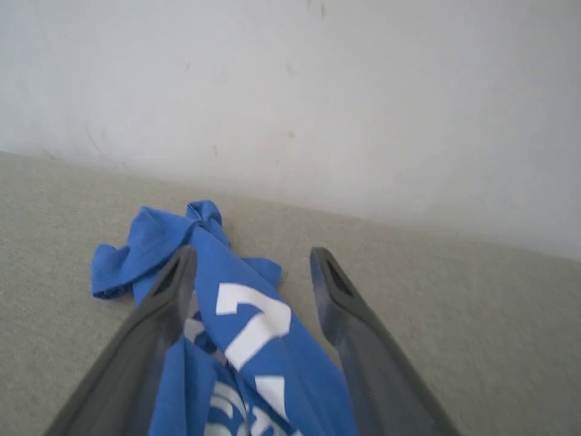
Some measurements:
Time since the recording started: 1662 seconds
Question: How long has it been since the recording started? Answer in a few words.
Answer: 1662 seconds

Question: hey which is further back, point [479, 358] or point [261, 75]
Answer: point [261, 75]

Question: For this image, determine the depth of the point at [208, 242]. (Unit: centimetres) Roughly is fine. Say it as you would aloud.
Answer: twenty-five centimetres

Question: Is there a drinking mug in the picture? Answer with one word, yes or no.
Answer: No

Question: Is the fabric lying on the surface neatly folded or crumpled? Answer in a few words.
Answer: Crumpled and bunched up

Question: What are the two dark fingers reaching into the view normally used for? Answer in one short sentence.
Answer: They are used for gripping and picking up objects.

